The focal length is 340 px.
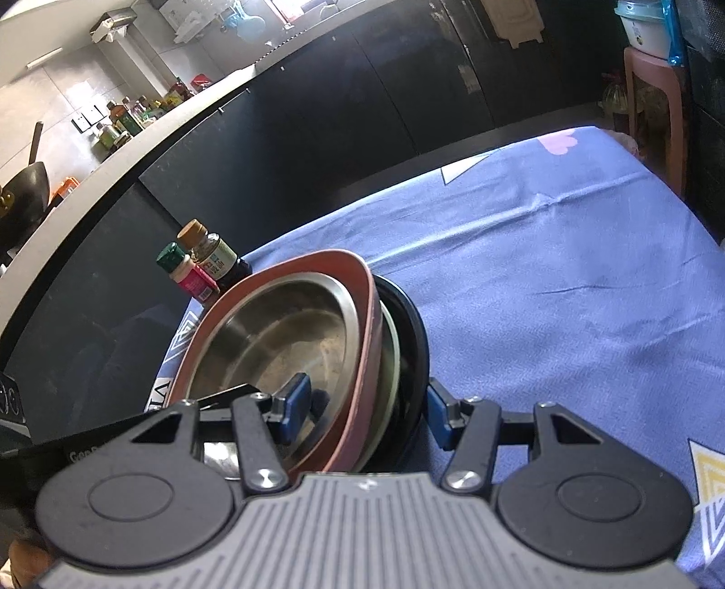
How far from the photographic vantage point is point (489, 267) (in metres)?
0.23

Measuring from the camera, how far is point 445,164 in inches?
50.99

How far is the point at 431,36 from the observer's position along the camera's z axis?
898mm

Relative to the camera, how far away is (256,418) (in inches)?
3.26

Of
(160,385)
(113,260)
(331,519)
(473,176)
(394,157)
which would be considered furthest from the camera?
(394,157)

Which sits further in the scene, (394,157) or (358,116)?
(394,157)

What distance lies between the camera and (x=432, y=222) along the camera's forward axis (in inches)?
11.36

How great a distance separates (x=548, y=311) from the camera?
0.601ft

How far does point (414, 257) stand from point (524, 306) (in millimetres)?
106

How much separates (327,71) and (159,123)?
0.72 m

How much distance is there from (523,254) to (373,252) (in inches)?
5.33

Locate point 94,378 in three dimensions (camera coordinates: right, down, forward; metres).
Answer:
(-0.415, 0.118, 0.383)

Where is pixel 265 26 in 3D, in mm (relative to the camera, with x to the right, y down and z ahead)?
(-493, -1358, 1191)

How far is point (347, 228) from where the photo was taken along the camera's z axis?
350mm

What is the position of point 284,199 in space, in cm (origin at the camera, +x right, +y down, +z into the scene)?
(-25.5, -32.2, 100.6)

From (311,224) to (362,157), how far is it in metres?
1.03

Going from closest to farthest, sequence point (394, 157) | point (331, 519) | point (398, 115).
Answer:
point (331, 519), point (398, 115), point (394, 157)

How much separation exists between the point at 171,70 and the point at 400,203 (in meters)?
1.54

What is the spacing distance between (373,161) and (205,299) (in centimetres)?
110.4

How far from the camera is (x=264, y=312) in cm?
18.6

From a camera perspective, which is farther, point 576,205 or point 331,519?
point 576,205

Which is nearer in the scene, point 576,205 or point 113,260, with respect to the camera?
point 576,205

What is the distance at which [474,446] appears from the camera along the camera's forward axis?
0.07m
